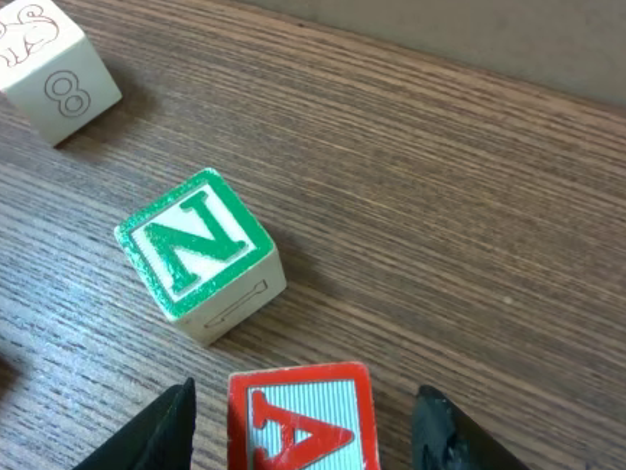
closer to camera: the cat cube @ (38, 64) or pixel (100, 453)? Answer in a sentence.
Pixel (100, 453) is closer.

how far apart the cat cube @ (38, 64) and pixel (100, 194)
In inches, please. Tell me briefly.
Approximately 1.7 inches.

For my depth test, please say which of pixel (566, 304) and pixel (279, 169) is the farther object. Answer in a sentence.
Pixel (279, 169) is the more distant one.

Work out which of pixel (103, 49) and pixel (100, 194) is closer to the camera. Answer in a sentence.
It's pixel (100, 194).

Next, the distance between pixel (566, 304) and pixel (100, 453). In inches, please. Tell me briefly.
Best guess: 4.9 inches.

How far from the camera would you say pixel (427, 26) is? In inches, please. Tell me briefly.
Roughly 6.5 inches from the viewpoint.

